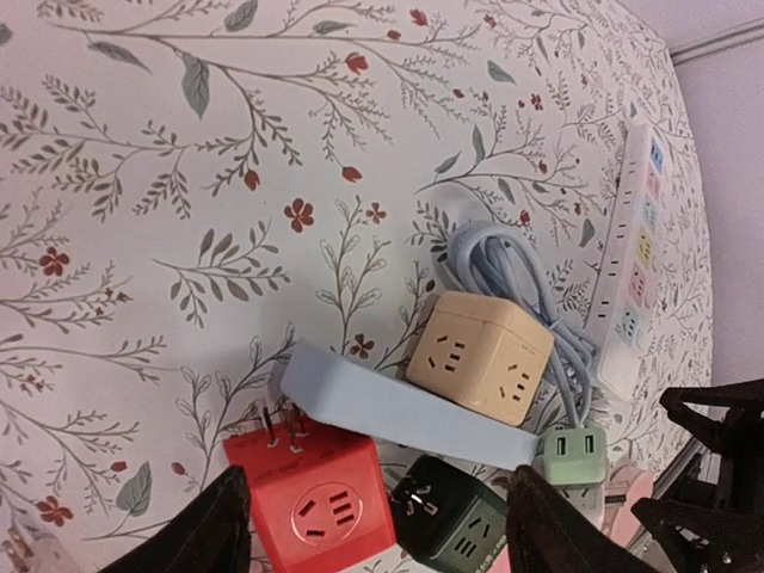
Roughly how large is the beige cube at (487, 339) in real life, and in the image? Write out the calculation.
True span ≈ 5.6 cm
Edge pixels: (461, 405), (504, 300)
Apparent span = √((504 − 461)² + (405 − 300)²) = 113 px
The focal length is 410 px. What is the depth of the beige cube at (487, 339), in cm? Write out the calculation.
Depth = focal length × true span / apparent span = 410 × 5.6 / 113 = 20.3 cm
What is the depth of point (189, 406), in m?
0.18
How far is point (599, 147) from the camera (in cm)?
35.9
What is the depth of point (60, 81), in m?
0.14
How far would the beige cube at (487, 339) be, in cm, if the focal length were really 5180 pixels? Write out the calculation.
Depth = focal length × true span / apparent span = 5180 × 5.6 / 113 = 256.7 cm
